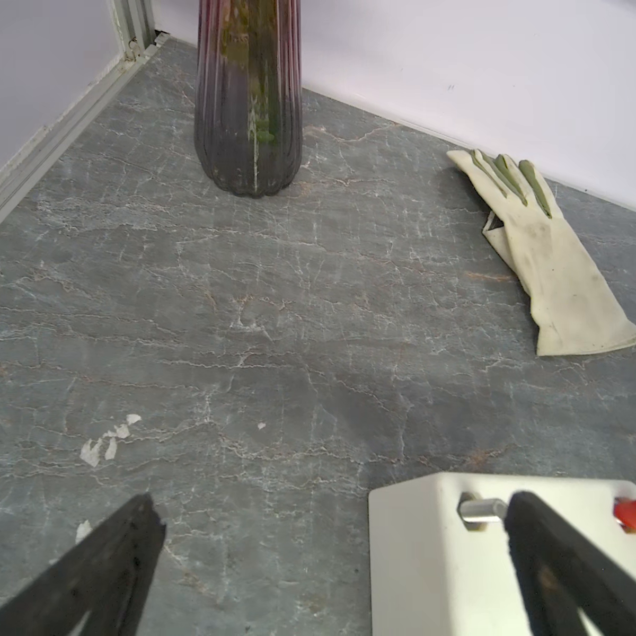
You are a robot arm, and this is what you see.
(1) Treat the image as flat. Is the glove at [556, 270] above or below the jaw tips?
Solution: above
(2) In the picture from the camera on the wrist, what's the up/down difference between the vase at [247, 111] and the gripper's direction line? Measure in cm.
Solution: up: 9.5
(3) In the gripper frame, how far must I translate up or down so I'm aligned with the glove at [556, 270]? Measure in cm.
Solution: down: 4.6
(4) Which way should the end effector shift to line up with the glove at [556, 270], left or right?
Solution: right
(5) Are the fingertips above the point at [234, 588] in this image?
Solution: yes
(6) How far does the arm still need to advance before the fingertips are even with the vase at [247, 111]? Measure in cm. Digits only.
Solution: 26.7
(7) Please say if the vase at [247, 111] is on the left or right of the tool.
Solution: left
